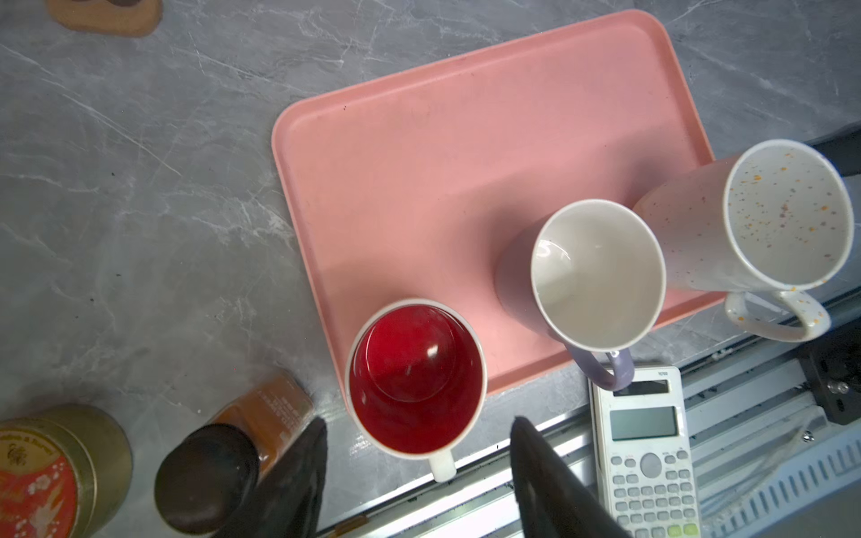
> Looking at this wrist-camera photo, should the end effector go up or down to be pointed right at the pink tray at (428, 159)? Tell me briefly.
Shift up.
> how much do we shift the wrist sideways to center the fingers on the white mug at (581, 273)
I need it in cm. Tell me briefly.
Should be 14 centimetres to the right.
> What distance along the pointing axis separates the jaws from the pink tray at (428, 159)? I need it in cm. Tell me briefly.
About 22 centimetres.
